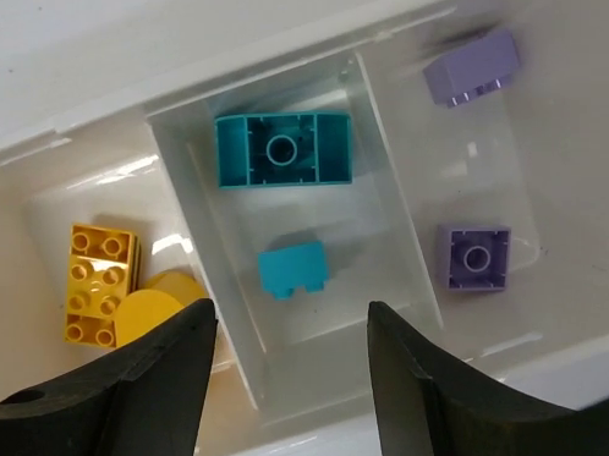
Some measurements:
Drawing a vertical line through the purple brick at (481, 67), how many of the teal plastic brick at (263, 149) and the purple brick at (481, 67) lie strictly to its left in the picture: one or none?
one
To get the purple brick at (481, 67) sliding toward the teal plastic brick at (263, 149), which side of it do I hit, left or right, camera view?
right
